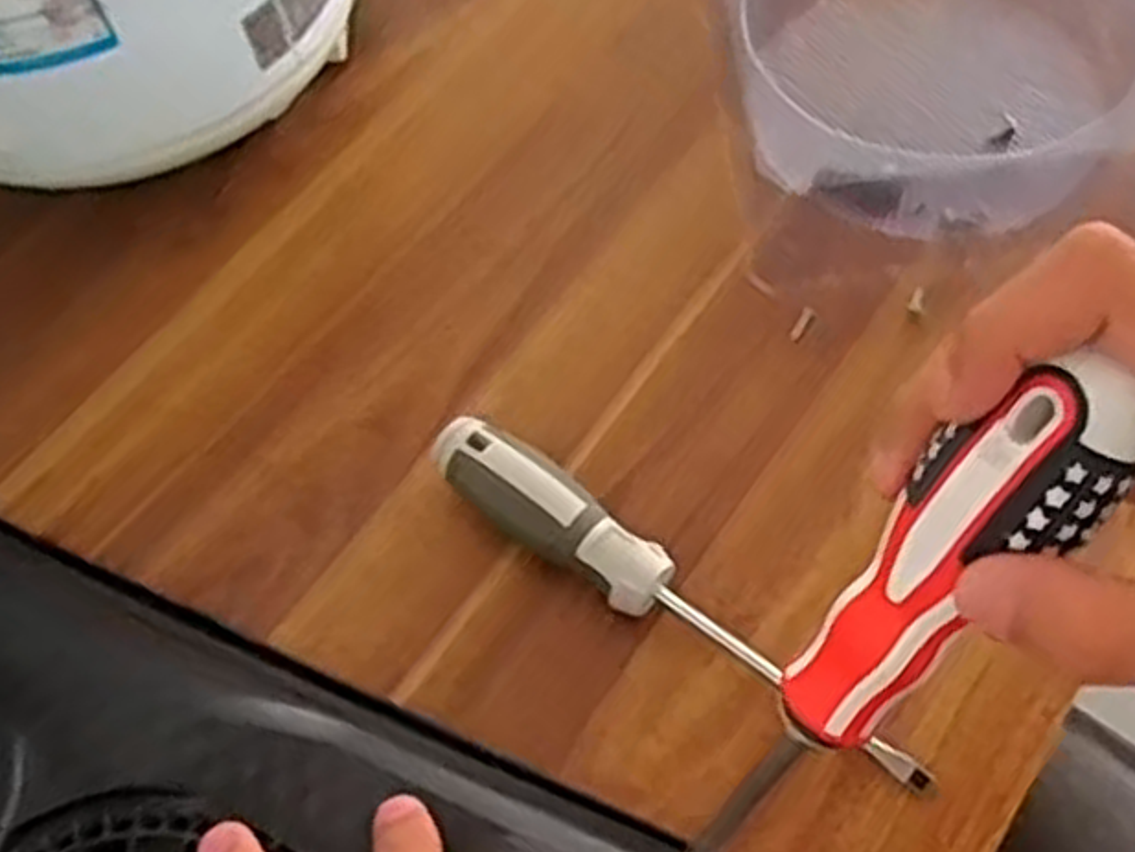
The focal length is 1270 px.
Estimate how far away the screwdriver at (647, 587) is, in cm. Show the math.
Edge pixels: (446, 427), (918, 794)
Actual size parallel to the image plane ≈ 18.9 cm
Apparent size = sqrt((918 - 446)^2 + (794 - 427)^2) = 598 px
Distance from the camera = focal length * actual size / apparent size = 1270 * 18.9 / 598 = 40.1 cm
